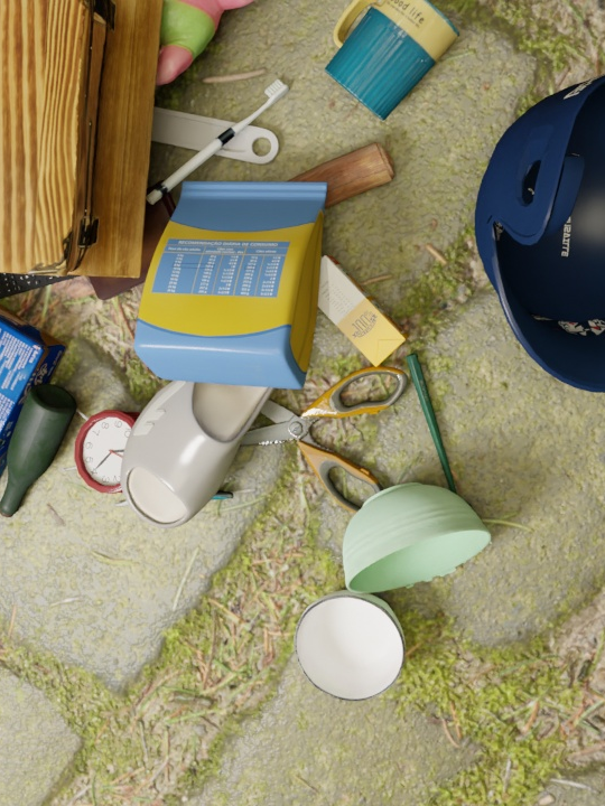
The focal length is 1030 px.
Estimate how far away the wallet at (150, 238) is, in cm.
107.8
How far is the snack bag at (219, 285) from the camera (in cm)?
100.3
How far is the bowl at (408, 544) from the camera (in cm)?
103.0
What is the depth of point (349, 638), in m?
1.056
